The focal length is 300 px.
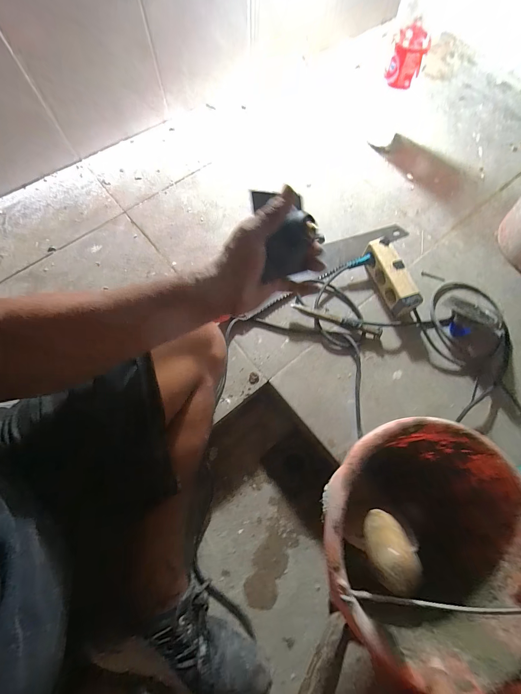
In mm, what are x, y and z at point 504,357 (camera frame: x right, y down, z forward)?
(468, 20, 569)

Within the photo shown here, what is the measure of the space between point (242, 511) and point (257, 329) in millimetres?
355

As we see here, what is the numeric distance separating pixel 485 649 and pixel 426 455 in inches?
7.58

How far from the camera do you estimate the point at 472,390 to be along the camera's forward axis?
1.819ft

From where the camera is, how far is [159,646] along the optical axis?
1.376 ft

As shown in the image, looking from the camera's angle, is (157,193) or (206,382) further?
(157,193)

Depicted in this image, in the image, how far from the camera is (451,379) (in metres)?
0.570

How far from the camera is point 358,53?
0.870 metres

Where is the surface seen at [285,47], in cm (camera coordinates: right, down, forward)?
(6.0, -70.9, 70.3)

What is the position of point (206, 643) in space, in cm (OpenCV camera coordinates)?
(-7.8, 43.4, 43.4)

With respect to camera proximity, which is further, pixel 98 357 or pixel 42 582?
pixel 98 357

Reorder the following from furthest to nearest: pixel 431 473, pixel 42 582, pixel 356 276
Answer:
1. pixel 356 276
2. pixel 431 473
3. pixel 42 582

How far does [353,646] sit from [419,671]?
0.324m

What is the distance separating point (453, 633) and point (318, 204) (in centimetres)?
75.1

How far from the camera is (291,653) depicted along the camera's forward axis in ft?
1.636

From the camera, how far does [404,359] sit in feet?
1.916

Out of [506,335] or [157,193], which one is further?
[157,193]

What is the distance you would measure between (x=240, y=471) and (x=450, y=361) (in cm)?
46.8

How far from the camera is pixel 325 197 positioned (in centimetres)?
71.2

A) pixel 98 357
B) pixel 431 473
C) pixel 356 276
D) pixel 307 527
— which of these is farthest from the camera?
pixel 356 276

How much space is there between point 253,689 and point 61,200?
96.6 centimetres

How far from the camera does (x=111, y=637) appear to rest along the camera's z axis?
0.407 m

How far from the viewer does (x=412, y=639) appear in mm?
310
